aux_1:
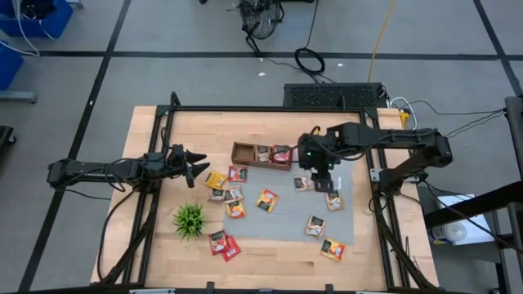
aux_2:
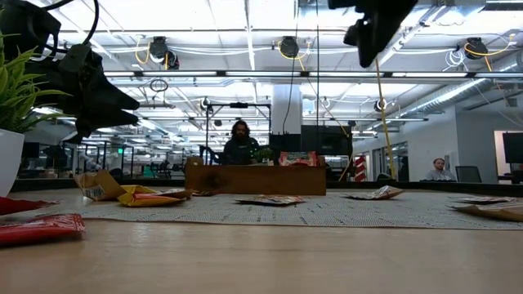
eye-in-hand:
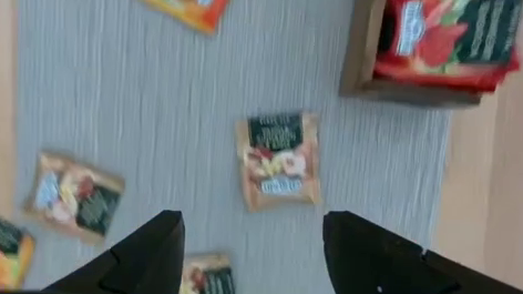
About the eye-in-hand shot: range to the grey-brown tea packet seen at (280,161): 30.3 cm
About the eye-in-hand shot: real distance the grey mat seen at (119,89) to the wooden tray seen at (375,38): 20.2 cm
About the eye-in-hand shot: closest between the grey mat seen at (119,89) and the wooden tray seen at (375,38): the wooden tray
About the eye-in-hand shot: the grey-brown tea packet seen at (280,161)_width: 6.5 cm
